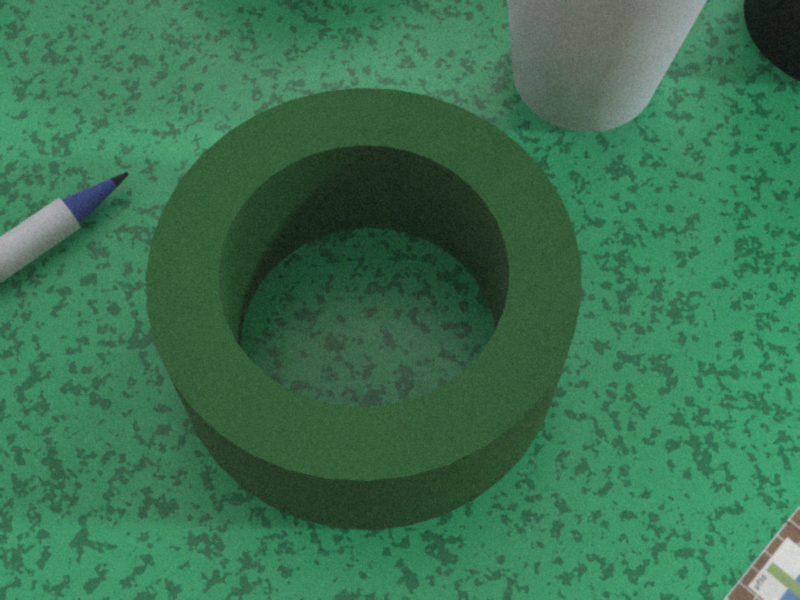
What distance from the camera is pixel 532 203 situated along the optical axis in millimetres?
327

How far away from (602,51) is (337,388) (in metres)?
0.122

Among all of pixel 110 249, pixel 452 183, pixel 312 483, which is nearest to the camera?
pixel 312 483

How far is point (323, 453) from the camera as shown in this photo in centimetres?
29.8

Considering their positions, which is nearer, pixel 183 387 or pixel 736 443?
pixel 183 387

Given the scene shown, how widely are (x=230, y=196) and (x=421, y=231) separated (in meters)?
0.069

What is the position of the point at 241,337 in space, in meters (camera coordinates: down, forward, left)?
(0.011, 0.363, 0.047)

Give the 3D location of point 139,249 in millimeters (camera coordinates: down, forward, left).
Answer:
(-16, 375, 80)

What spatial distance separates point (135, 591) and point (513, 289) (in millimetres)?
131

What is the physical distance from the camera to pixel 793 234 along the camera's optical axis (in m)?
0.377

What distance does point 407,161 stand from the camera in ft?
1.112

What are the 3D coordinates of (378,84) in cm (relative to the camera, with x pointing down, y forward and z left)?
(-7.1, 40.1, 0.7)

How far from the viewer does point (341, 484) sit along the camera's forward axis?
0.981 feet

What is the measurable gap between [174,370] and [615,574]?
132 millimetres

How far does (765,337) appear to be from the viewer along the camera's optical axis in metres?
0.362

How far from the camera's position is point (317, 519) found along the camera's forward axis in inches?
13.18

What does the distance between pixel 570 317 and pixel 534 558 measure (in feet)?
0.231

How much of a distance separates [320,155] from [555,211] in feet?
0.217

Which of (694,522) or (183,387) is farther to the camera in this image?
(694,522)

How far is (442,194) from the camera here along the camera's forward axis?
13.61 inches

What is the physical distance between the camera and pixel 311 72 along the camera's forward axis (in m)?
0.403

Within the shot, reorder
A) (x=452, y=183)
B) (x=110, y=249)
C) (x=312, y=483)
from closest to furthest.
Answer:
(x=312, y=483), (x=452, y=183), (x=110, y=249)
